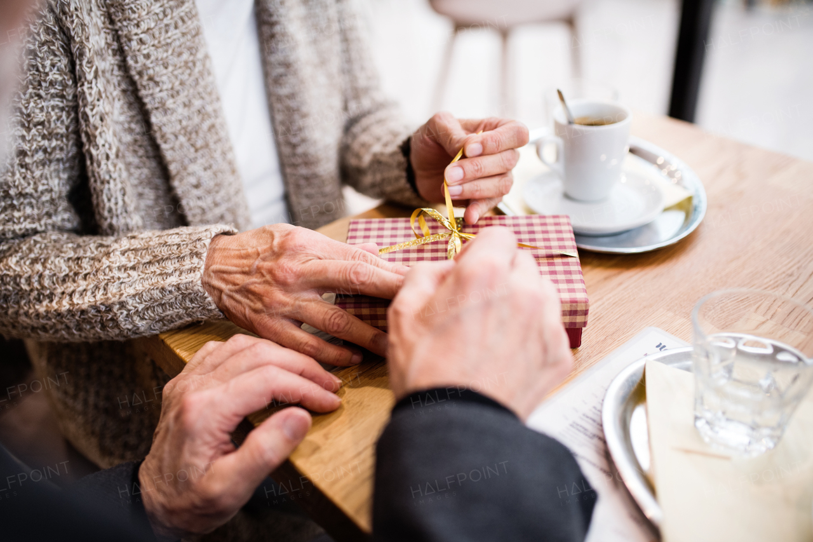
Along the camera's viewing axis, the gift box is 0.586 meters out.
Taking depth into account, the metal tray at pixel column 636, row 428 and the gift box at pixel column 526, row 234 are 0.205 meters apart.
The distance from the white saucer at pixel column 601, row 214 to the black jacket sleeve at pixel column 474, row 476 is 0.375 meters.
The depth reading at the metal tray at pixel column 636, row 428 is 0.447 meters.
